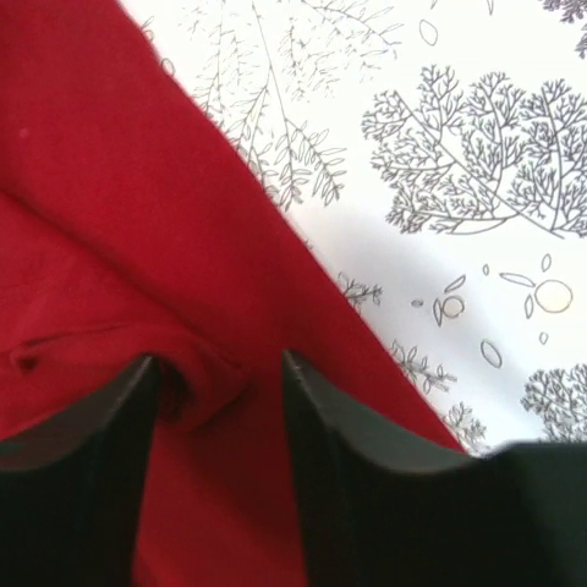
The gripper tips — how far from the red cloth @ (44,219) (centimeters)? A rough figure will do. Answer in JSON.
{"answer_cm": 9}
